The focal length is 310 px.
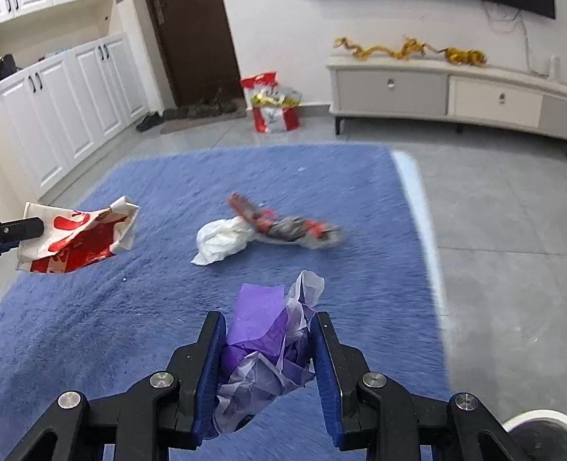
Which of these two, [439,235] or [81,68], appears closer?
[439,235]

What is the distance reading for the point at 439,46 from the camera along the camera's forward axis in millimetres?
1396

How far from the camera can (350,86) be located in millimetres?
1470

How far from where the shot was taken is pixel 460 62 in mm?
1318

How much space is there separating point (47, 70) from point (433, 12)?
245.7 cm

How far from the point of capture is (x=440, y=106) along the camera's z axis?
4.610ft

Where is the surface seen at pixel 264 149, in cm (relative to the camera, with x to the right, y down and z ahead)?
(-3.1, -13.7, 51.5)

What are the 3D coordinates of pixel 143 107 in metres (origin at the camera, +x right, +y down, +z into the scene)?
(-1.286, -1.165, 2.536)

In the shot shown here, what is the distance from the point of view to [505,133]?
1.521 meters

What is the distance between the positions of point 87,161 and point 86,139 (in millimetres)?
170

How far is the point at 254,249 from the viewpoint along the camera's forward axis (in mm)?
334

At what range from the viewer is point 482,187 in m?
1.135

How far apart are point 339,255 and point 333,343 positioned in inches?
8.53

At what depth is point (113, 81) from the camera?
210.2cm

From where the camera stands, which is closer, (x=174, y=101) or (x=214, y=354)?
(x=214, y=354)

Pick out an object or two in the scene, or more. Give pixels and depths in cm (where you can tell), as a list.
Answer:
- blue carpet (160, 301): 29.6 cm
- crumpled white bag (223, 240): 31.6 cm
- white TV cabinet (462, 94): 132.2 cm
- long grey-and-red plastic wrapper (286, 228): 31.7 cm
- white round bin (551, 452)
- purple-and-clear crumpled wrapper (266, 346)

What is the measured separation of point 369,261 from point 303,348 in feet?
0.684

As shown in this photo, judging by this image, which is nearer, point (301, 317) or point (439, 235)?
point (301, 317)
